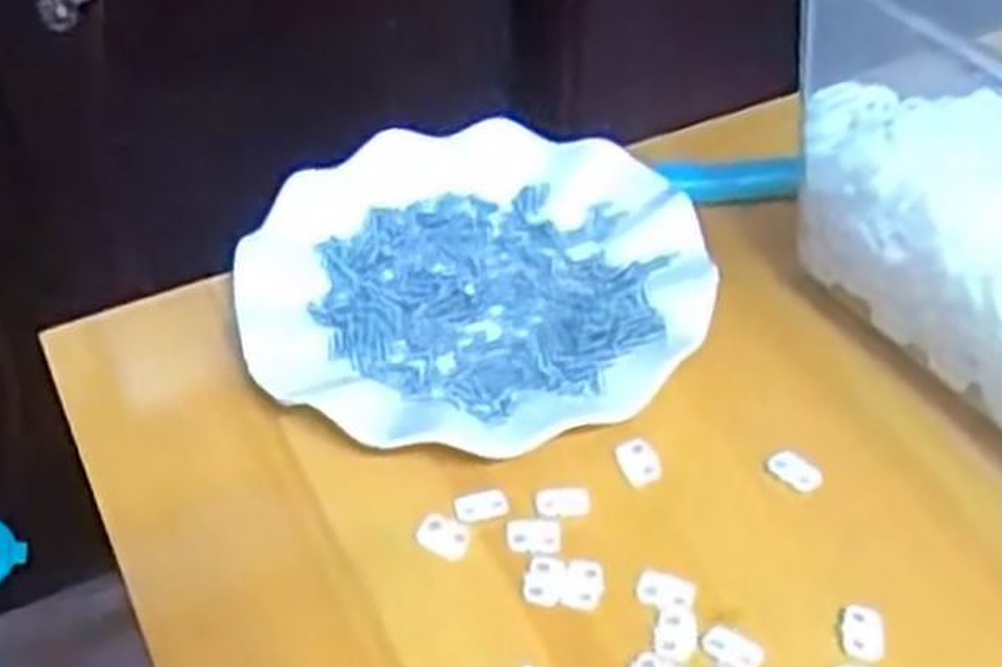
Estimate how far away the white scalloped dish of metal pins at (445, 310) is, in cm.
50.6
